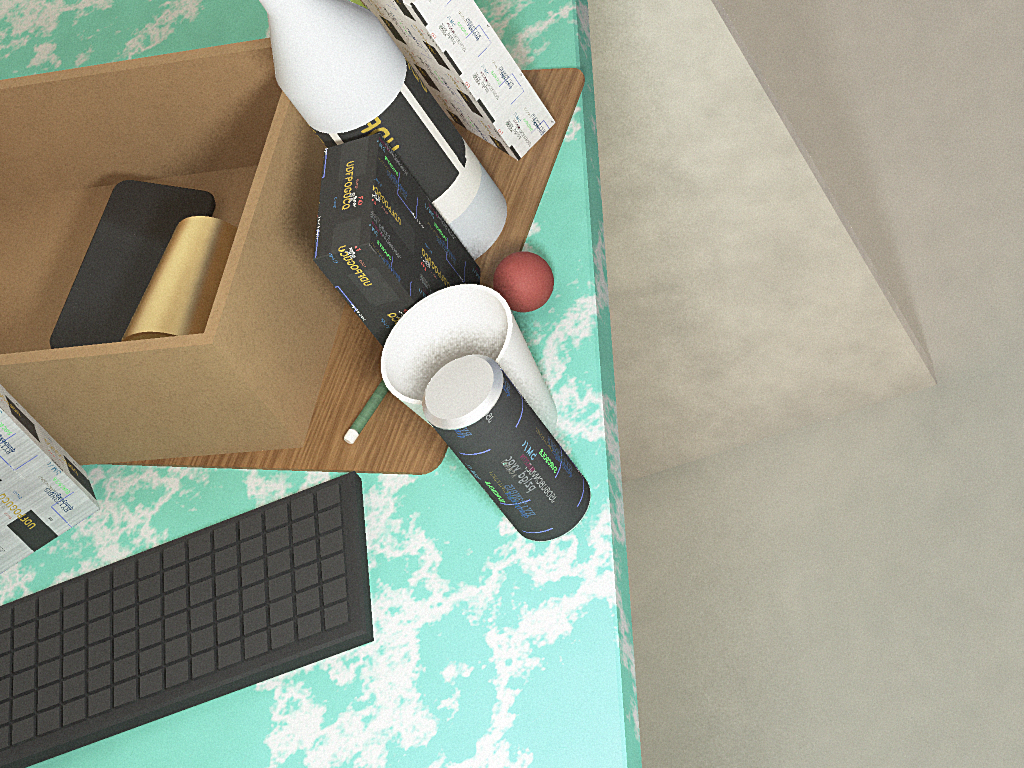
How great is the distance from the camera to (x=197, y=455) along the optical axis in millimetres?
2037

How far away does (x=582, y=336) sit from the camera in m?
1.95

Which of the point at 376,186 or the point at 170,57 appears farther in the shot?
the point at 170,57

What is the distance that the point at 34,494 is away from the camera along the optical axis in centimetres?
202.3

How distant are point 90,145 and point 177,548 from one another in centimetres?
37.4

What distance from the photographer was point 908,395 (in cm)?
290.6

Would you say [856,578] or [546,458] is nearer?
[546,458]

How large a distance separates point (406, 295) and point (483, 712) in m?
0.27

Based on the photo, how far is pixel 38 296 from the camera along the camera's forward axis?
220.4cm

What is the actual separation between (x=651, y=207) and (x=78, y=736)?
946 mm

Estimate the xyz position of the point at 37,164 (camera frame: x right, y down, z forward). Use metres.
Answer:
(-0.351, -0.163, 2.239)

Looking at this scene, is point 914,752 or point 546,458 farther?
point 914,752

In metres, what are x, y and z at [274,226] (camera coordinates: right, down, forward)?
(-0.156, -0.104, 1.989)

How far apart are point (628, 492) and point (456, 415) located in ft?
4.05

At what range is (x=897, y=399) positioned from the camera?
290.9cm

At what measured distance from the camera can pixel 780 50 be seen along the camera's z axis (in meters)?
3.26

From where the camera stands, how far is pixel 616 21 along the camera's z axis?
251.3 centimetres
